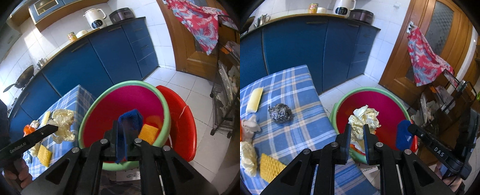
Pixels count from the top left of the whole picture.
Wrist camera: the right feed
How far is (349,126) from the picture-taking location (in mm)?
113

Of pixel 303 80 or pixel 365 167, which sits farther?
pixel 365 167

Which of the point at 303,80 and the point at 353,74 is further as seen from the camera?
the point at 353,74

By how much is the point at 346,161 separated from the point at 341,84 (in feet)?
3.703

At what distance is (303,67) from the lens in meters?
0.307

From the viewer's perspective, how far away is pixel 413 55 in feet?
2.455

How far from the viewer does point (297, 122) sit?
0.540 feet

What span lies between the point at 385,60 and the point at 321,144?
125.2 centimetres

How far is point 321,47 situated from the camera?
58.8cm

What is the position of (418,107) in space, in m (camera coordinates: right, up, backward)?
(0.582, -0.050, -0.744)

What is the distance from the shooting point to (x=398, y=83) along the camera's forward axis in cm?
115.4

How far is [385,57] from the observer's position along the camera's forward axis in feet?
3.630

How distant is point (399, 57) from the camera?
962mm

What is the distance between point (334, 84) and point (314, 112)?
2.943 feet

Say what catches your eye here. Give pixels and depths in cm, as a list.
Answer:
- green-rimmed red basin [346,96]: 27.5 cm
- crumpled cream plastic bag [364,120]: 12.6 cm

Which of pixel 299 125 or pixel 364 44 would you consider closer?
pixel 299 125

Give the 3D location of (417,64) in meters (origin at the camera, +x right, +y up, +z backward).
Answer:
(0.564, 0.359, -0.696)

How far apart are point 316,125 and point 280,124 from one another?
0.089m
